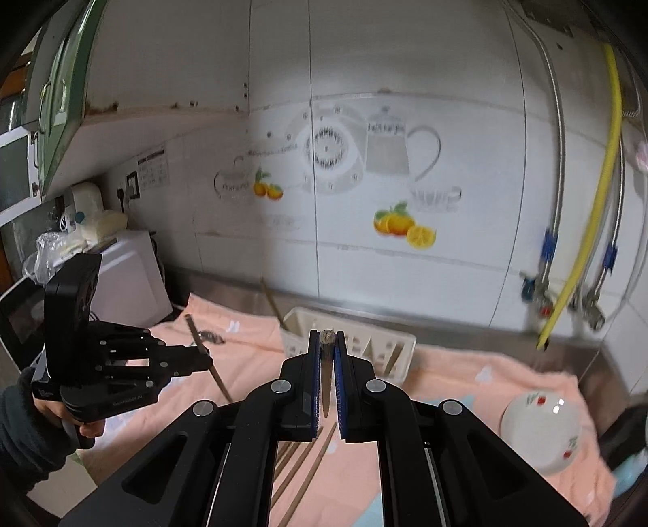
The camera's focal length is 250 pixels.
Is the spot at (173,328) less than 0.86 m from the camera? Yes.
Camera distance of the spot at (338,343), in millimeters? Roughly 113 mm from the viewpoint.
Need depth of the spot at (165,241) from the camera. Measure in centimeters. 62.1 cm, roughly.
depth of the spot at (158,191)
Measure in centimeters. The depth is 54.5 cm.
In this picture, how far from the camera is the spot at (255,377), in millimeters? It's 438 mm away.
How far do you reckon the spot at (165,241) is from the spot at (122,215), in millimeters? approx 196 mm
